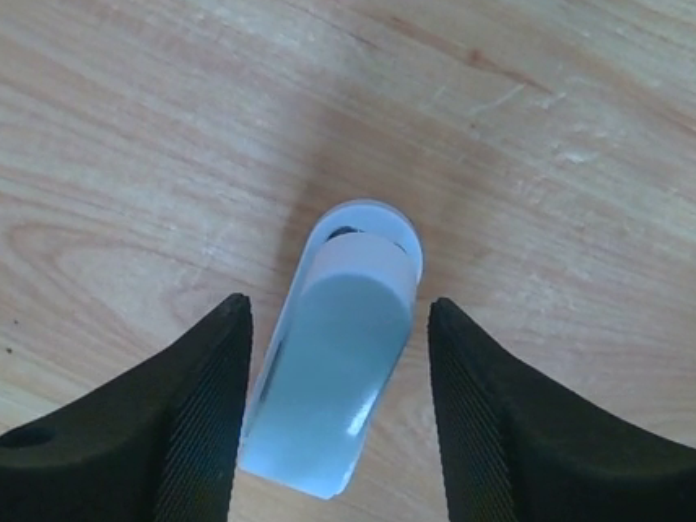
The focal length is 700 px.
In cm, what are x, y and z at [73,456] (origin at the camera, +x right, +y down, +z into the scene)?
(-2.6, 1.8, 6.6)

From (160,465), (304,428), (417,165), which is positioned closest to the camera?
(160,465)

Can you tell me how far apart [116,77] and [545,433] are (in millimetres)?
128

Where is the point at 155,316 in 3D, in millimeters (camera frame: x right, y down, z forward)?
(-48, 14, 177)

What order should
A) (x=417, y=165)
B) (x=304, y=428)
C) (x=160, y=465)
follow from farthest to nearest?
1. (x=417, y=165)
2. (x=304, y=428)
3. (x=160, y=465)

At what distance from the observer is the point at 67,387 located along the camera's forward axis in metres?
0.183

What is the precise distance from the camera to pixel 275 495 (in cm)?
18.9

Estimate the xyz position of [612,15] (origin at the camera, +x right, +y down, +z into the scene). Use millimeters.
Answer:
(58, -54, 152)

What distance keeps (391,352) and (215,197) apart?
0.205 feet

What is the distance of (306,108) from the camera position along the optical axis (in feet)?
0.528

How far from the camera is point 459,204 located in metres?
0.165

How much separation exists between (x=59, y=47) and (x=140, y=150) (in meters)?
0.030

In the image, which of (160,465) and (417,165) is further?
(417,165)

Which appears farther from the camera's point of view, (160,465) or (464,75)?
(464,75)

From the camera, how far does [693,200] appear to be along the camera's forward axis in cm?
16.3

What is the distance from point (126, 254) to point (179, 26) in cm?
5.6

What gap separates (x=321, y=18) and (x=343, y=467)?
0.097m

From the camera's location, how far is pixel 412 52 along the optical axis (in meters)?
0.157

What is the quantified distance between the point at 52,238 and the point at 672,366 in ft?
0.511

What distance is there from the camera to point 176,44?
15.8 cm

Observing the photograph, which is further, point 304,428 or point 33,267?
point 33,267

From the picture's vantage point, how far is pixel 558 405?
90mm

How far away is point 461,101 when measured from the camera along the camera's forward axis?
0.159 metres
